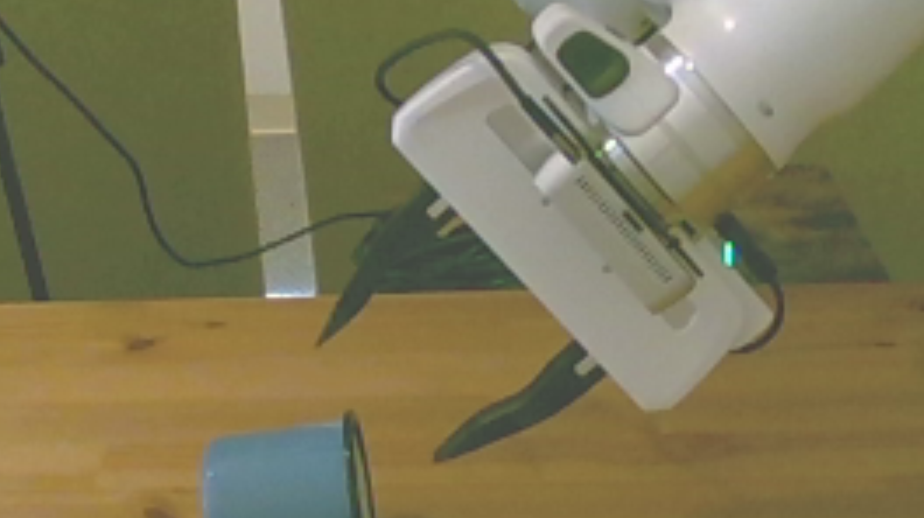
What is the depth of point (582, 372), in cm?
69.1
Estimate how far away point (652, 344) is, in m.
0.678
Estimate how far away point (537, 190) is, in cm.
65.4
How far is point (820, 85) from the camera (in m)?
0.614
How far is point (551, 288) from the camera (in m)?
0.670
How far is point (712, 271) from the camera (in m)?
0.665
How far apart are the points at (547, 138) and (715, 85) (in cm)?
8.2
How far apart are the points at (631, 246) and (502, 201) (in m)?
0.066
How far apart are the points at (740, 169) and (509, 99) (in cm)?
11.1
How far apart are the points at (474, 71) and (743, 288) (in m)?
0.168
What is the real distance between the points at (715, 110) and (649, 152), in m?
0.034
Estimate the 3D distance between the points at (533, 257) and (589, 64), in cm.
9.6
